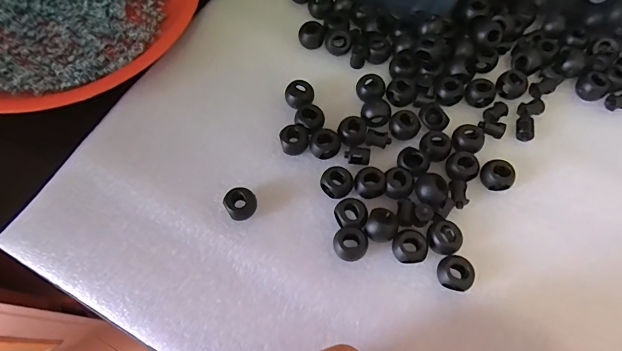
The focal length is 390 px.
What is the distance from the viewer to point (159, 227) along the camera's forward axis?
21.4cm

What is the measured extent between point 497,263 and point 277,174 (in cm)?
12.9

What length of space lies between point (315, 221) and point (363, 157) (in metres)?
0.046

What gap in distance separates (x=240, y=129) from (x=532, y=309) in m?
0.186

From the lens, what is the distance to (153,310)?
0.648 feet

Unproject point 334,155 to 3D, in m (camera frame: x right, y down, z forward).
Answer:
(0.014, -0.012, 0.231)

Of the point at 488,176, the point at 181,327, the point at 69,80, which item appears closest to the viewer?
the point at 181,327

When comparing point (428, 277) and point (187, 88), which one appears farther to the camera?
point (187, 88)

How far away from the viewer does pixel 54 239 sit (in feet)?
0.706

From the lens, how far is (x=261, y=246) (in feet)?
0.695

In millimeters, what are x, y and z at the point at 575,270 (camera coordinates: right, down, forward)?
(139, 50, 207)

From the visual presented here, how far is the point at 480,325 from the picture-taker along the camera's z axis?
0.194 meters

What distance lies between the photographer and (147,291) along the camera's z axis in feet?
0.662

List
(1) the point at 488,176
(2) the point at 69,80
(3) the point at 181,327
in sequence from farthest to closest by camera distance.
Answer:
(2) the point at 69,80 → (1) the point at 488,176 → (3) the point at 181,327

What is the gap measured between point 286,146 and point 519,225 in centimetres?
13.7

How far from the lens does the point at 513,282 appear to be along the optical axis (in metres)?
0.204

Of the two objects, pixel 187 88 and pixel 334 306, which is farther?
pixel 187 88

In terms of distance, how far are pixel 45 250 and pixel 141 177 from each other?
0.062 metres

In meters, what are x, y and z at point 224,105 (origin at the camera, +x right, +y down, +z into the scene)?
(-0.053, -0.043, 0.243)

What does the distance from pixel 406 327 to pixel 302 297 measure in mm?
53

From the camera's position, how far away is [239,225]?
217 millimetres

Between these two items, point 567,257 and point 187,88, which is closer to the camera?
point 567,257

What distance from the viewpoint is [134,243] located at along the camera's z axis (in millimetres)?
212
